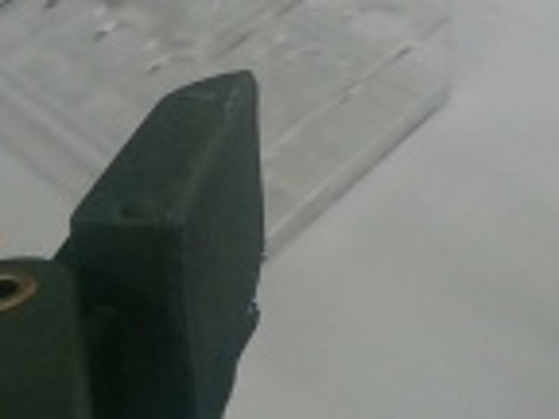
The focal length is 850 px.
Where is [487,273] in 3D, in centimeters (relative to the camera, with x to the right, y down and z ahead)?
(5.3, 1.6, 21.2)

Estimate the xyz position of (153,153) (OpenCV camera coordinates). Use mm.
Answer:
(-12, -6, 89)

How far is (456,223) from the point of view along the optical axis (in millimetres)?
223

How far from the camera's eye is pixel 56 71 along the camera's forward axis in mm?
284

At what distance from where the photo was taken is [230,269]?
0.300 ft

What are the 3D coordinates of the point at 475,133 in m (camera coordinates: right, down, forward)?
(0.058, -0.022, 0.243)

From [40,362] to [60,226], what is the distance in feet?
0.59

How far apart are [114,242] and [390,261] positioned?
0.15m

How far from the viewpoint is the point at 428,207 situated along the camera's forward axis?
0.749ft

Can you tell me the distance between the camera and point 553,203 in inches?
8.76

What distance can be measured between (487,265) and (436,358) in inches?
1.17

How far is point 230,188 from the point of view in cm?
9.2

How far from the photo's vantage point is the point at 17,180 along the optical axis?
256 mm

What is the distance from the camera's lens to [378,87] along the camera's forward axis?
0.823 ft

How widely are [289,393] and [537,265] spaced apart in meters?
0.07

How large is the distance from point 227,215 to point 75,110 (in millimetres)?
192

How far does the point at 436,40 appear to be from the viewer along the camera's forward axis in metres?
0.27

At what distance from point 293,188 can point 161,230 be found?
0.509ft
